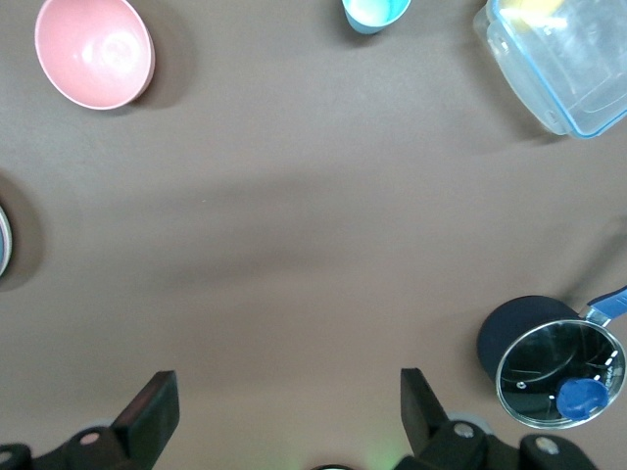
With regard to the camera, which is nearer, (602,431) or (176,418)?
(176,418)

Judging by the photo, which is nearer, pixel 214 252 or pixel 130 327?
pixel 214 252

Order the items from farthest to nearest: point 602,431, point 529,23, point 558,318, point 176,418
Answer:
point 602,431 > point 558,318 > point 529,23 > point 176,418

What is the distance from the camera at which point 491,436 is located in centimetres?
10.4

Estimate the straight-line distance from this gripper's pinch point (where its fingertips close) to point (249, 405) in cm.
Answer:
53.7

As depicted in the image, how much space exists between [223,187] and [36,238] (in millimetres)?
302

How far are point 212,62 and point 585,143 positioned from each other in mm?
511

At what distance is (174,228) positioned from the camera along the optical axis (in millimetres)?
558

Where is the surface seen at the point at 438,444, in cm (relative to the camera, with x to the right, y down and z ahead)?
(3.2, 5.5, 9.9)

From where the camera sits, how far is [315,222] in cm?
54.8

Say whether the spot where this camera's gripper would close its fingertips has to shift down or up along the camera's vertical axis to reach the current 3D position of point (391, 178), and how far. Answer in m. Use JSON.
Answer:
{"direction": "up", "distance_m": 0.140}

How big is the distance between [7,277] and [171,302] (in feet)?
0.85

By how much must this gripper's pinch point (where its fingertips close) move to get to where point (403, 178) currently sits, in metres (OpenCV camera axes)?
(0.132, -0.140, 0.365)

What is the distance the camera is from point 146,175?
0.54 metres

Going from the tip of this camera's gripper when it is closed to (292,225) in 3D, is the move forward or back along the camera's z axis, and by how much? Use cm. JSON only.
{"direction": "forward", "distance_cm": 38.7}

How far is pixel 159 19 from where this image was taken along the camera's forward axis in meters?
0.48

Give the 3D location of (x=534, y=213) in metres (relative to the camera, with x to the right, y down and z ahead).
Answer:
(0.311, -0.032, 0.536)

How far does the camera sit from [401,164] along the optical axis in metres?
0.52

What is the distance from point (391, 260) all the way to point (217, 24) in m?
0.40

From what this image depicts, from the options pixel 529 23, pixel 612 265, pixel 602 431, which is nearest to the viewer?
pixel 529 23

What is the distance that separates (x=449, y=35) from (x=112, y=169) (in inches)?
19.32

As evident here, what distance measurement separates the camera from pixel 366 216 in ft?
1.79

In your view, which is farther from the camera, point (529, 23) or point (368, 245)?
point (368, 245)

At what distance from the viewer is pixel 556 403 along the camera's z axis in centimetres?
49.8

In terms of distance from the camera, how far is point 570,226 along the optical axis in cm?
53.9

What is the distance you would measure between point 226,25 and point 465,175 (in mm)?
374

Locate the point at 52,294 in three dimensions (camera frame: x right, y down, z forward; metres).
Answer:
(-0.417, 0.091, 0.594)
